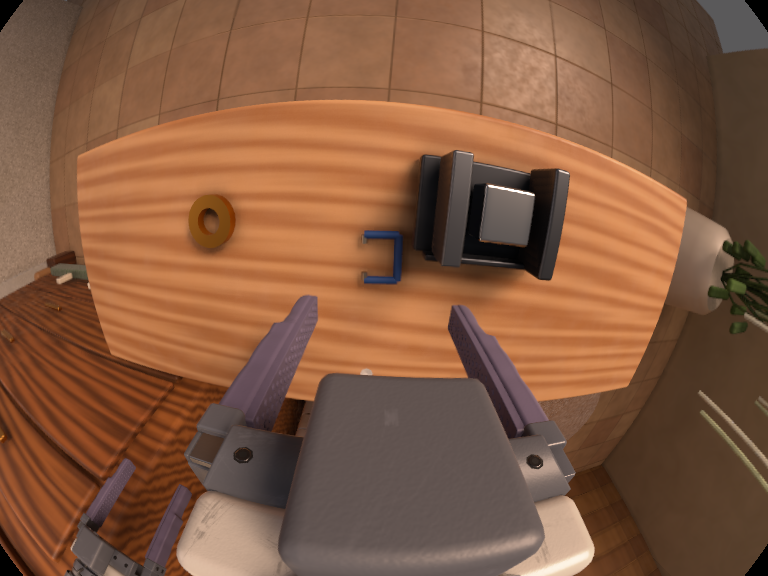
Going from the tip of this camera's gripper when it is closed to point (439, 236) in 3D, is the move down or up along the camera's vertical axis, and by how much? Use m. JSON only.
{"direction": "up", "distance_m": 0.066}

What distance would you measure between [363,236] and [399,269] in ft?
0.19

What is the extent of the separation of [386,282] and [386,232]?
6.1cm

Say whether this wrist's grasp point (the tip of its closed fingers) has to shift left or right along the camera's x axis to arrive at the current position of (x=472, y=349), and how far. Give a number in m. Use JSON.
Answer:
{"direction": "right", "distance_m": 0.041}

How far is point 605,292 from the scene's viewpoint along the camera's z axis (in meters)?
0.36

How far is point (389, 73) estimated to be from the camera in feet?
2.89

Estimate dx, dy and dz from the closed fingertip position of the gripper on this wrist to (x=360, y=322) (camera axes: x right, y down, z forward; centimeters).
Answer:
(-3.1, 3.1, 19.9)

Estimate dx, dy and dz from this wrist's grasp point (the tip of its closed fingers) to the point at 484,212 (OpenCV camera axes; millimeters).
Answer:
(99, -90, 88)

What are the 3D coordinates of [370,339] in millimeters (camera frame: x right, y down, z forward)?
(-18, 70, 376)

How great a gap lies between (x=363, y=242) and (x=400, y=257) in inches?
1.85

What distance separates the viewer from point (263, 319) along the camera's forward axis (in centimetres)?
36.5

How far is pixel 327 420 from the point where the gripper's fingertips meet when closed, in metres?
0.13

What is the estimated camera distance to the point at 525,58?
0.82m

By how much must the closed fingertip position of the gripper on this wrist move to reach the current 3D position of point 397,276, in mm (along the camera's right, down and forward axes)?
(16, -29, 166)

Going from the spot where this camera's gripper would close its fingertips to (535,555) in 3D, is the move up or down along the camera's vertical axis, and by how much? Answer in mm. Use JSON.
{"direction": "down", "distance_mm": 33}

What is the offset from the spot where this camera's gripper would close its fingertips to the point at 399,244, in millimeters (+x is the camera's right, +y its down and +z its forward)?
(18, -66, 152)

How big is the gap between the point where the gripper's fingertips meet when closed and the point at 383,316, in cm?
19.7

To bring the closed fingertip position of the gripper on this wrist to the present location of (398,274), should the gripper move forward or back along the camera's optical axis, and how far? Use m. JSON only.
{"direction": "forward", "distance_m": 0.165}

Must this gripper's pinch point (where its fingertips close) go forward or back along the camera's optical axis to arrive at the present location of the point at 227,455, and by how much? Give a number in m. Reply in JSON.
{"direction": "back", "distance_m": 0.121}

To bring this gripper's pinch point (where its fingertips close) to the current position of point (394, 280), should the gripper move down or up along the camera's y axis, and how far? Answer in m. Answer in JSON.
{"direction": "up", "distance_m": 0.024}
